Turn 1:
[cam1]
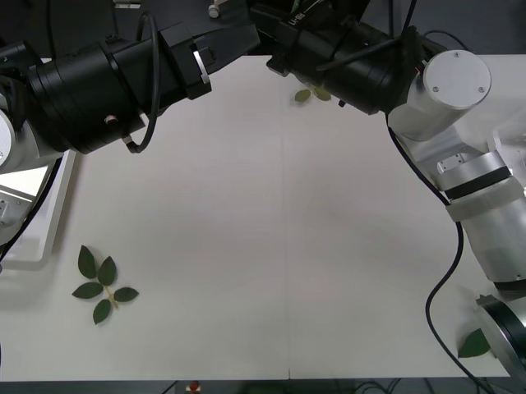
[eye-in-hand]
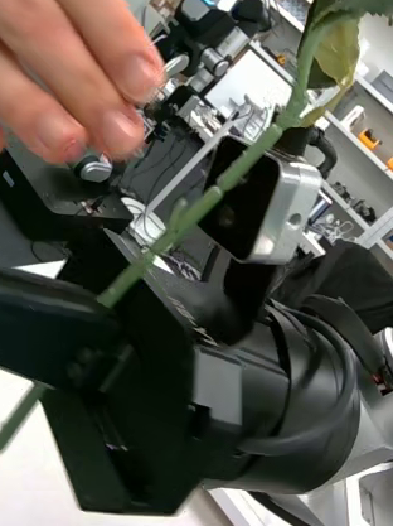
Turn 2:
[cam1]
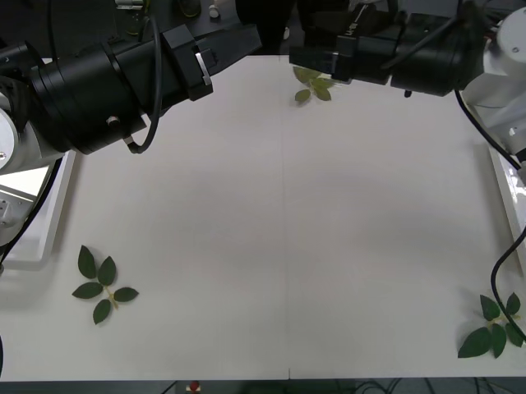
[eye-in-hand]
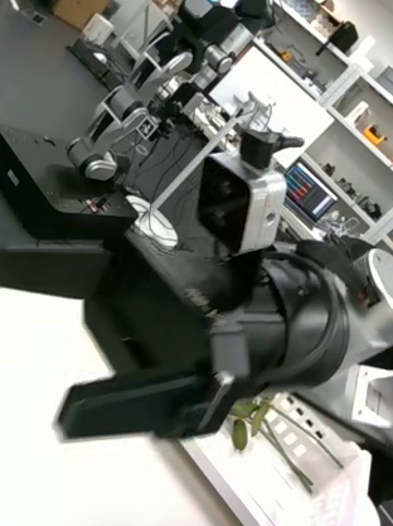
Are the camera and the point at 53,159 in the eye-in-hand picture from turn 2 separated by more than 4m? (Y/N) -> N
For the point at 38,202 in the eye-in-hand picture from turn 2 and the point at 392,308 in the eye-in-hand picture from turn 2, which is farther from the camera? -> point at 38,202 in the eye-in-hand picture from turn 2
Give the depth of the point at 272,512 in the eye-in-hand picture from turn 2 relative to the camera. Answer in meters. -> 0.77
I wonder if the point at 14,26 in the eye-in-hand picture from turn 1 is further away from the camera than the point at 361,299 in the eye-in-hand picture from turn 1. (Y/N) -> N
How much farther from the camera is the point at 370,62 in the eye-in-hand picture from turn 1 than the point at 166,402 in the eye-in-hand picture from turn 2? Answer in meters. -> 5.23
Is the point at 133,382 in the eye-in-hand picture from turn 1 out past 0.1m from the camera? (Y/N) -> Y
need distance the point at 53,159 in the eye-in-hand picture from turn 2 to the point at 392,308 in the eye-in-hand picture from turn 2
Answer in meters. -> 2.42
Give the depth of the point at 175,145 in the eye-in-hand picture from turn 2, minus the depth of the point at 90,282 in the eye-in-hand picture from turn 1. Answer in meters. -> 4.19
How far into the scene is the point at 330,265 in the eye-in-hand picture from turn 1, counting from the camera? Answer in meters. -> 2.09
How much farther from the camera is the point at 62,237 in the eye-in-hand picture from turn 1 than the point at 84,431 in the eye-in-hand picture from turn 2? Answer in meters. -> 2.23
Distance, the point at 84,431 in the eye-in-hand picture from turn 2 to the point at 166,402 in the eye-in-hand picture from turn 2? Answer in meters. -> 0.04
